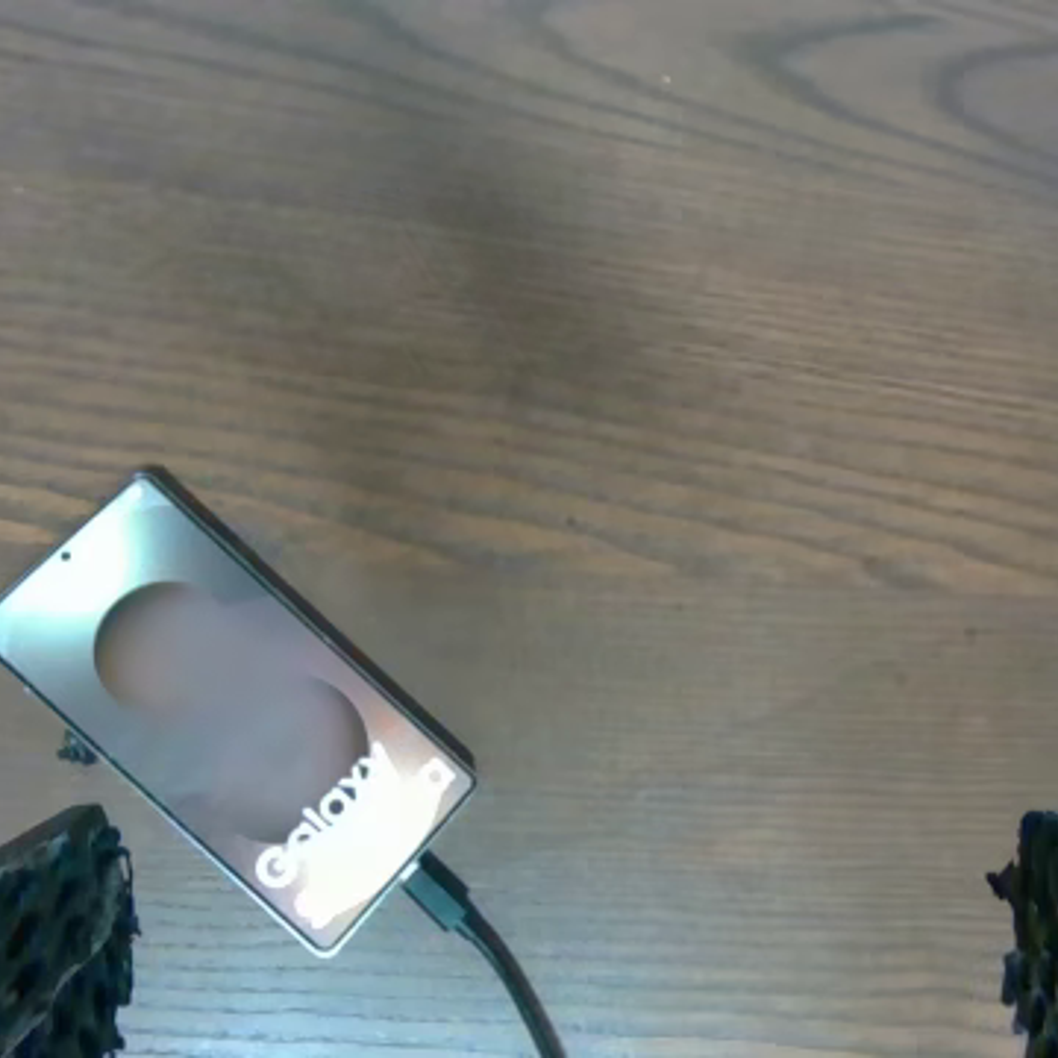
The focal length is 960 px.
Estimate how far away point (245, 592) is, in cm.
33.8
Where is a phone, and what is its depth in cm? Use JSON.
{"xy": [221, 715], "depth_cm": 32.8}
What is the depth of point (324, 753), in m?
0.332
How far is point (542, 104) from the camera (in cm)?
41.8
